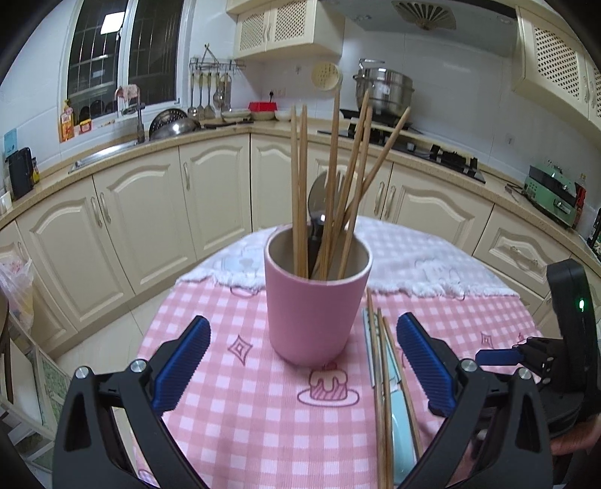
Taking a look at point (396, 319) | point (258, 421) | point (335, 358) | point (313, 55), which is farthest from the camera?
point (313, 55)

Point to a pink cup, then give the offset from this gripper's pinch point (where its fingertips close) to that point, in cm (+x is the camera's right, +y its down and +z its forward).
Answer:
(316,301), offset (0.9, -0.3, 1.6)

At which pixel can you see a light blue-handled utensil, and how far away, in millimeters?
(402, 429), 140 millimeters

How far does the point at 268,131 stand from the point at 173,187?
21.68 inches

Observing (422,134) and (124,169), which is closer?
(124,169)

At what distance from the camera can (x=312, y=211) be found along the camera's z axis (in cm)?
19.6

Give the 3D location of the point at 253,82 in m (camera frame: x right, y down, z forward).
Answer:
(-0.409, -1.398, 1.512)

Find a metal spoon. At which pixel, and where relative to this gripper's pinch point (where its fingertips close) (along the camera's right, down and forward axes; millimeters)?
(319, 196), offset (14, -82, 64)

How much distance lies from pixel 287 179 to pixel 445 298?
3.281 feet

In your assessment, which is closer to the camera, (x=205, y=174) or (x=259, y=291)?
(x=259, y=291)

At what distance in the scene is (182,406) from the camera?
14.9cm

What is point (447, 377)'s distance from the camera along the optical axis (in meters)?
0.061

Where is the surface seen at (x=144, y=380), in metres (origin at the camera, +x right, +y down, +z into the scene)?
(-0.056, 0.045, 0.058)

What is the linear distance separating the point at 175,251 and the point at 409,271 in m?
1.159

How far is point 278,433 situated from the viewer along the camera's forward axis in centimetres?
14.4

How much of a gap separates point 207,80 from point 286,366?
71.37 inches

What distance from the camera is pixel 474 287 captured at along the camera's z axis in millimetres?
293

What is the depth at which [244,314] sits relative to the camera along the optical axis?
0.246 meters

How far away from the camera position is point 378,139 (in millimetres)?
887

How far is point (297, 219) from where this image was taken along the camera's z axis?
0.193 metres
